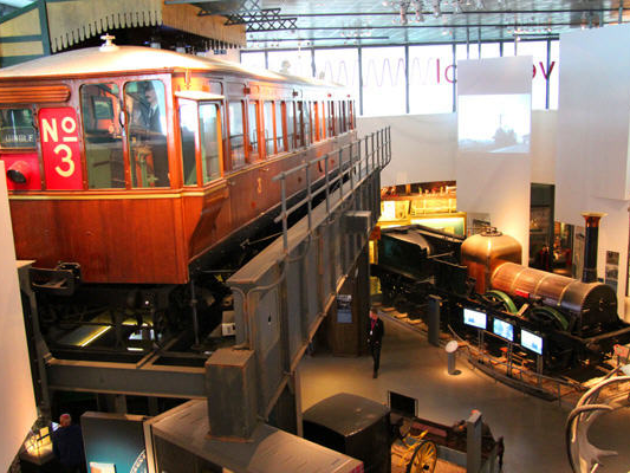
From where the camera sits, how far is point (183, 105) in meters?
6.52

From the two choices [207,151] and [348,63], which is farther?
[348,63]

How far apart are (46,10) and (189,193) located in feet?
17.4

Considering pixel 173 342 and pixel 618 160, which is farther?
pixel 618 160

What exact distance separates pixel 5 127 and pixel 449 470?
8535 millimetres

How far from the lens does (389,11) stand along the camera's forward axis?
18466 mm

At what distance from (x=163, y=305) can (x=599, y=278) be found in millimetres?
15213

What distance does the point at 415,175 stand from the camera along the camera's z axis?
23.6 metres

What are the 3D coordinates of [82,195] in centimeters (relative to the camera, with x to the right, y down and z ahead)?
(-249, -44, 674)

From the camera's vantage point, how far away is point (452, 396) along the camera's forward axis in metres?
14.0

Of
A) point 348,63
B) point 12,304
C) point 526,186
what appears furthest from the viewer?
point 348,63

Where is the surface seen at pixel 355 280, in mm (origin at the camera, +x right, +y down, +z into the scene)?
(1031, 1136, 16101)

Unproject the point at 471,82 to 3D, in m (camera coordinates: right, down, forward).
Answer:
(5.14, -5.08, 20.64)

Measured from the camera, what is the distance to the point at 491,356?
51.9 ft

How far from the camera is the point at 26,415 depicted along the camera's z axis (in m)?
5.03

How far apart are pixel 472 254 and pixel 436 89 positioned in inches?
405

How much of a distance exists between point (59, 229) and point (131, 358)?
161cm

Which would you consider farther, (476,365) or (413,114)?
(413,114)

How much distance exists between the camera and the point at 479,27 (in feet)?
72.4

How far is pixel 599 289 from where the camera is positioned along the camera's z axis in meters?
14.1

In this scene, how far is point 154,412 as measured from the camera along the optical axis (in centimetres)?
846

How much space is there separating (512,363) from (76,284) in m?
11.9

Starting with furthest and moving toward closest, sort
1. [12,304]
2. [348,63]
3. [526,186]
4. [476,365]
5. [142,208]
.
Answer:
[348,63]
[526,186]
[476,365]
[142,208]
[12,304]
